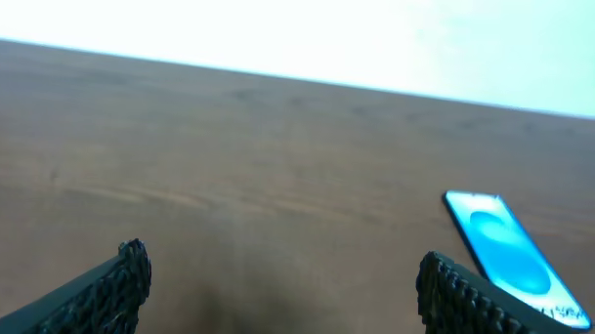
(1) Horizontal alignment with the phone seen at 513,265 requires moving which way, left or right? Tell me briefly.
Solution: Right, I think.
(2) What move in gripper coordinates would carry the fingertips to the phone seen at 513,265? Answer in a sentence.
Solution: Shift 221 mm to the right, 153 mm down and 156 mm forward.
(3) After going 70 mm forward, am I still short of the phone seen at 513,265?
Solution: yes
